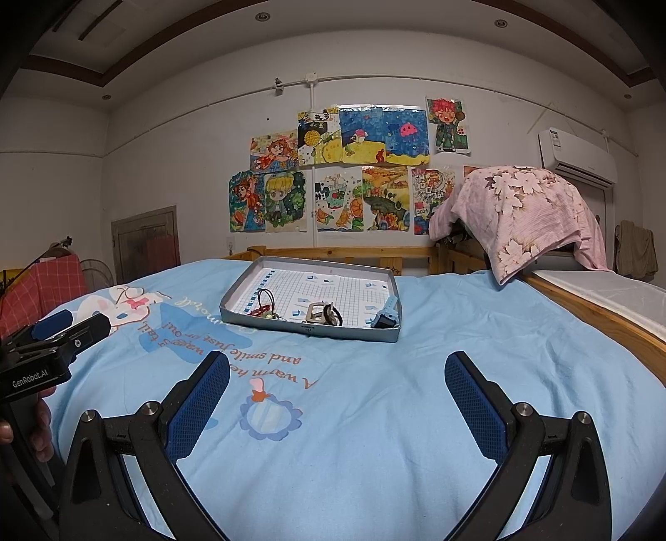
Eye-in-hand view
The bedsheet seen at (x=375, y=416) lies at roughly 0.230 metres from the camera.
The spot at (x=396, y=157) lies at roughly 1.292 metres from the camera.
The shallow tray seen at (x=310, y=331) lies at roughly 0.456 metres from the camera.
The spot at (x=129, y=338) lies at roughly 0.311 metres from the camera.
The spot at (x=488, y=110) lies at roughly 1.120 metres from the camera.
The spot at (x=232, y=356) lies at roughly 0.367 metres from the camera.
